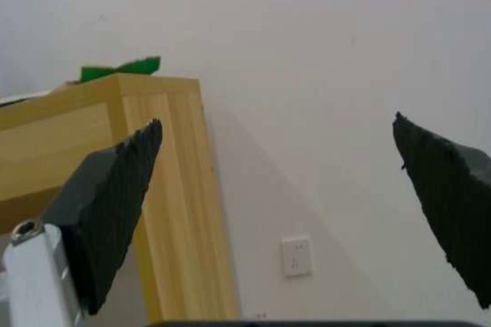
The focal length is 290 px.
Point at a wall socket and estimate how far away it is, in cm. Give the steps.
Position in the image: (296, 248)
Edge pixels: (281, 257), (310, 255)
Span in the image = √((310 - 281)² + (257 - 255)²) = 29 px
Real span ≈ 8.5 cm
Distance from the camera = focal length · real span / span in the image = 290 · 8.5 / 29 = 85.0 cm
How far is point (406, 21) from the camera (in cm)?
77.3
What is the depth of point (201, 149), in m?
0.711
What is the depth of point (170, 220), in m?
0.496
